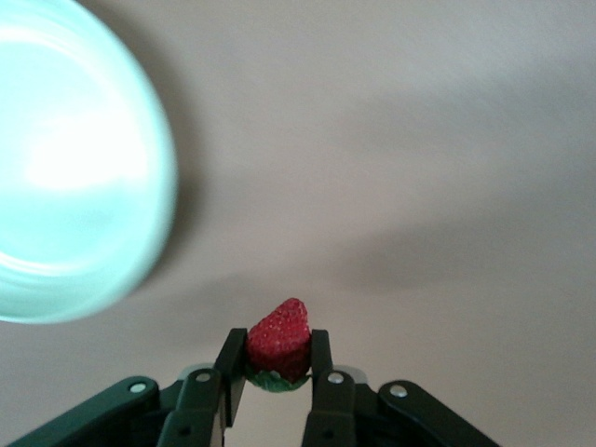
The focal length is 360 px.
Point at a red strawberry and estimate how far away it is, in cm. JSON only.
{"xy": [278, 327], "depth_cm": 14.7}
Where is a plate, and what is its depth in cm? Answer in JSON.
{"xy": [149, 218], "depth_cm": 21.2}
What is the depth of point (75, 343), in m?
0.257
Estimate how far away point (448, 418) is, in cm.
9.7
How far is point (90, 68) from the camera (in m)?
0.202
